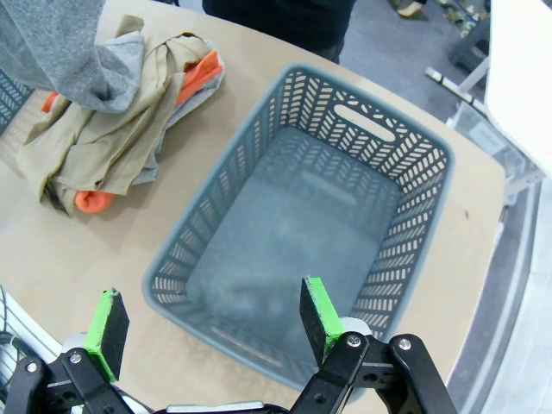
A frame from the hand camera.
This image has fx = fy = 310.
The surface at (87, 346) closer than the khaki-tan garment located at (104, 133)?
Yes
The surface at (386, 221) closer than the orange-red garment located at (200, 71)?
No
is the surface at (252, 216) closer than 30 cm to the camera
No
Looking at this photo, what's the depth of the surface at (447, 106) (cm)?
160.3 cm
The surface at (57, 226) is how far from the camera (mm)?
383 mm
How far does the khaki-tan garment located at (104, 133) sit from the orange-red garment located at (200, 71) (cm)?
13.9 cm
